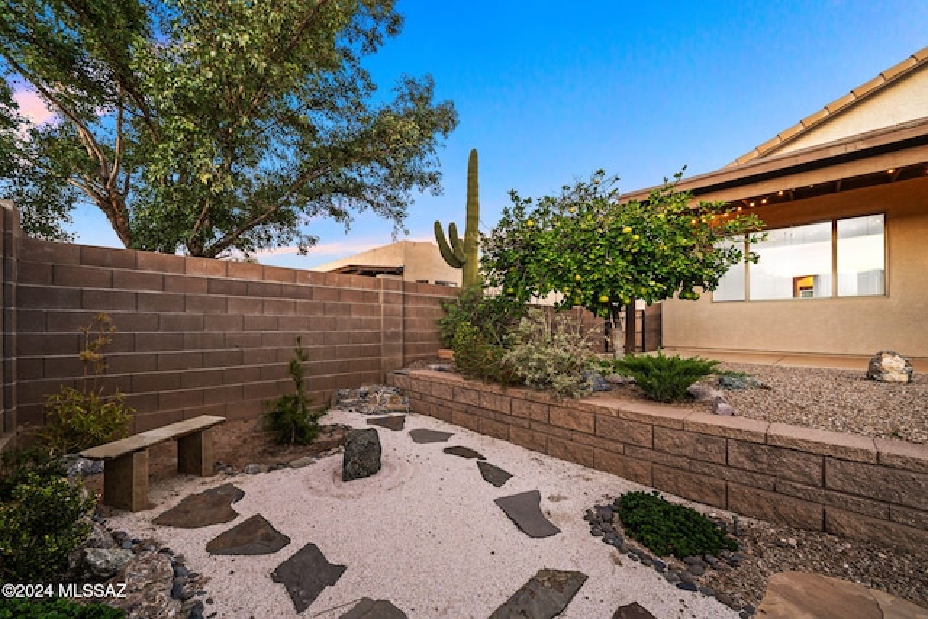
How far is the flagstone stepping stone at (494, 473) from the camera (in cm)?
294.9
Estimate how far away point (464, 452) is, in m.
3.39
